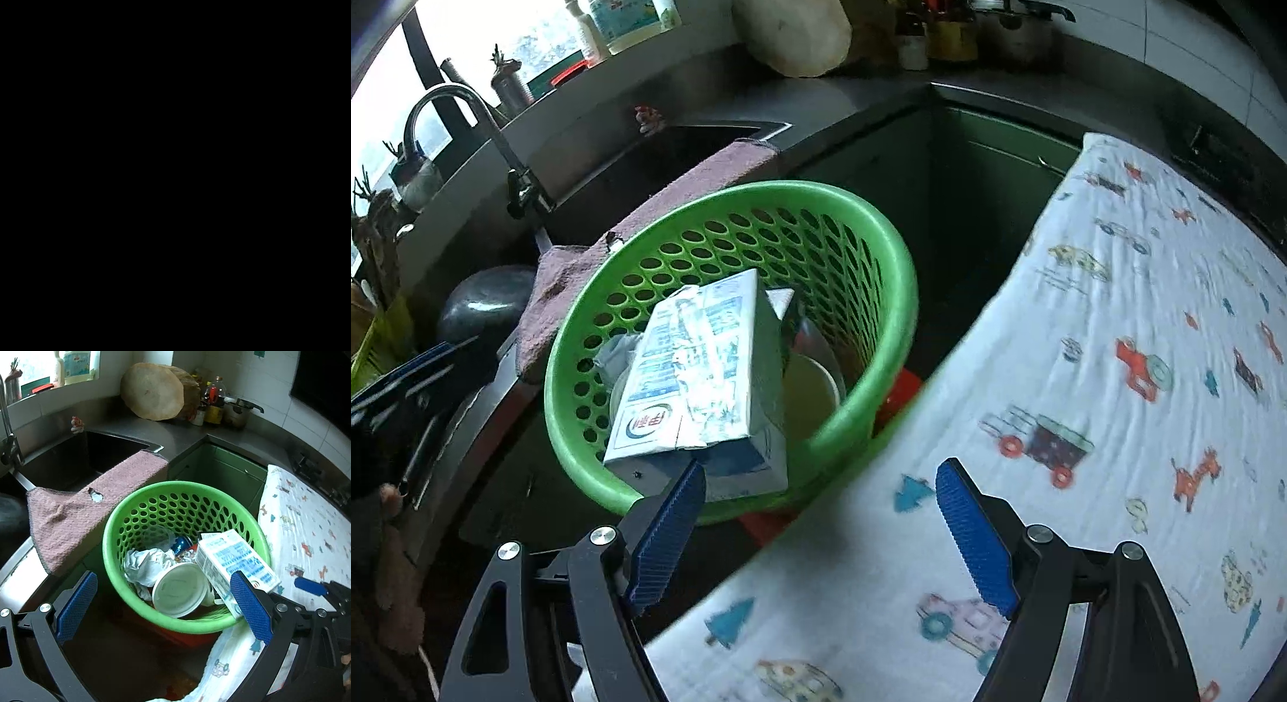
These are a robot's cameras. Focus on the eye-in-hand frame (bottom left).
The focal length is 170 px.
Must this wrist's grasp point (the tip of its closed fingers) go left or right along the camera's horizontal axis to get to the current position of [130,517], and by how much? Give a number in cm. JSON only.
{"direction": "left", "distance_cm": 7.0}

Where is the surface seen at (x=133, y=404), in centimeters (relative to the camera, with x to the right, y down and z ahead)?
(-19.8, -61.1, 64.8)

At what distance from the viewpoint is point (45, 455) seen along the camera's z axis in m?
0.411

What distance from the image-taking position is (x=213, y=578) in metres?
0.201

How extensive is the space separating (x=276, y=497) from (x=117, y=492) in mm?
405

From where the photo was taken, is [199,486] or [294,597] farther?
[199,486]

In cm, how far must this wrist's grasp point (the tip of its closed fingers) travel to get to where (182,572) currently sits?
11.9

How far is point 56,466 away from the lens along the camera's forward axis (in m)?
0.472

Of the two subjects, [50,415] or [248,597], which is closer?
[248,597]

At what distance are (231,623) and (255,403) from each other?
4.000ft

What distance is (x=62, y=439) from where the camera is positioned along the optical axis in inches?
18.32

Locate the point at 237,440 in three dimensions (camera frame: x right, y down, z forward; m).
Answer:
(0.299, -0.403, 0.675)

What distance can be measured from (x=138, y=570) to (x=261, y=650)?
215 mm

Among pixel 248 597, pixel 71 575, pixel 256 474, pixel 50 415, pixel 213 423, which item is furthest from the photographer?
pixel 213 423

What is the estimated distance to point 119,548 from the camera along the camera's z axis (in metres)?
0.245

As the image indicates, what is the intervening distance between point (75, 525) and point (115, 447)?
0.395 meters

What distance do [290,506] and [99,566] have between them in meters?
0.500

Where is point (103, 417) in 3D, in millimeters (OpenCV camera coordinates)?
(-348, -540, 636)

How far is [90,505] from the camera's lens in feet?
0.926

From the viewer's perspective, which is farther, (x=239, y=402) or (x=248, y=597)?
(x=239, y=402)

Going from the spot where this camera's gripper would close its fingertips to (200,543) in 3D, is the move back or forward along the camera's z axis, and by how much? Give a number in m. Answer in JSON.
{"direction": "forward", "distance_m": 0.077}

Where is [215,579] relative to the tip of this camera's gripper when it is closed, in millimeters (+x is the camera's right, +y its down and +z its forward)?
(60, 33, 69)

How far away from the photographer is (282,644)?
44mm

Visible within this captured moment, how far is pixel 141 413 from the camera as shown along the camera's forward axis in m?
0.668

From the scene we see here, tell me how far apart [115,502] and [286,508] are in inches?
16.21

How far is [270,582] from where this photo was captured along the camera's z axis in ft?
0.555

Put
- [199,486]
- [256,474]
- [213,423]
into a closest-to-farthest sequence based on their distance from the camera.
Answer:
[199,486], [256,474], [213,423]
